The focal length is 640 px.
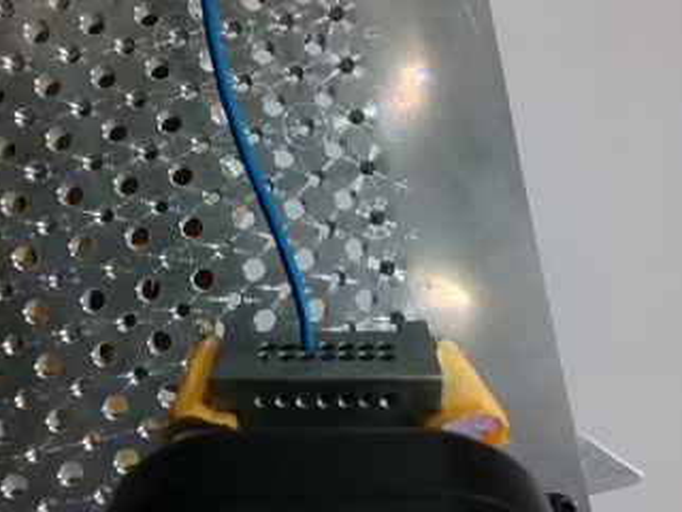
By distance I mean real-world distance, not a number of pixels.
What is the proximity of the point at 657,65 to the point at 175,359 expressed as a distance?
0.756 ft

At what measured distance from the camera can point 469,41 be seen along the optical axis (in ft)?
0.848

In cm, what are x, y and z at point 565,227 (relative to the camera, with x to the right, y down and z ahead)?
(9.3, -1.2, 27.0)

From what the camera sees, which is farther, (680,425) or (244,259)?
(680,425)

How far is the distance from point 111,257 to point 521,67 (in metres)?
0.178

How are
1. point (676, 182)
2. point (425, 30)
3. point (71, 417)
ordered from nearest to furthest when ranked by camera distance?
point (71, 417) → point (425, 30) → point (676, 182)

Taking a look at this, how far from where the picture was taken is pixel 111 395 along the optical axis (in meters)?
0.231

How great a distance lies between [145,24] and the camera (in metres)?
0.239

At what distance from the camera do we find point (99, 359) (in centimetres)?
23.1

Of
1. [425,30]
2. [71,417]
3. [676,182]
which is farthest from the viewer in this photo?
[676,182]

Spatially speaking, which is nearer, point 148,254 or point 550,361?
point 148,254

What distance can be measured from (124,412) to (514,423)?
150mm

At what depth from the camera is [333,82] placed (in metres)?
0.249

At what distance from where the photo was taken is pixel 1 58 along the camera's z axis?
0.231 meters

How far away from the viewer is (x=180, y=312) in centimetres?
23.7

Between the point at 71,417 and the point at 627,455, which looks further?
the point at 627,455

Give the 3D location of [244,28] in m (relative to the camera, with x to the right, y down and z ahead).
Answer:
(-0.037, -0.086, 0.245)

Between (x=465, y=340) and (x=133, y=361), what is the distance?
12.7 cm

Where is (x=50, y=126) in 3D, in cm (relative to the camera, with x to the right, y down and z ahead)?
(-10.6, -4.7, 23.2)

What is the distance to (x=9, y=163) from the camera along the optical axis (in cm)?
22.9

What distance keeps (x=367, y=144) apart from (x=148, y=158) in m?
0.083

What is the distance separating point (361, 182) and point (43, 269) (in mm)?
122

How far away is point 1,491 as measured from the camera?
8.82 inches
